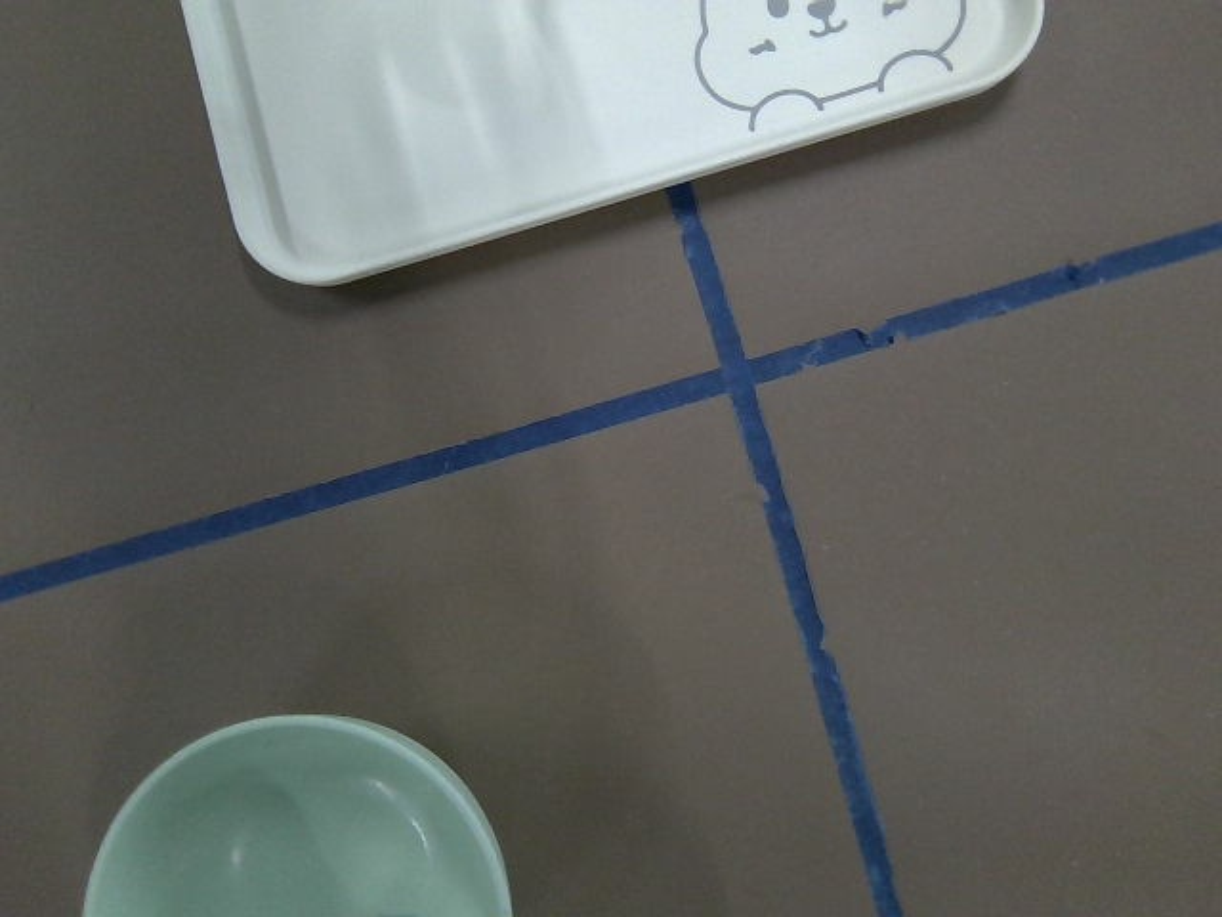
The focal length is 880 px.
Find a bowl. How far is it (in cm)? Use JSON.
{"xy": [281, 816], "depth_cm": 31.9}
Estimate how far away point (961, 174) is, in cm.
33.3
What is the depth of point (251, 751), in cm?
29.4
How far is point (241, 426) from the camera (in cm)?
34.2
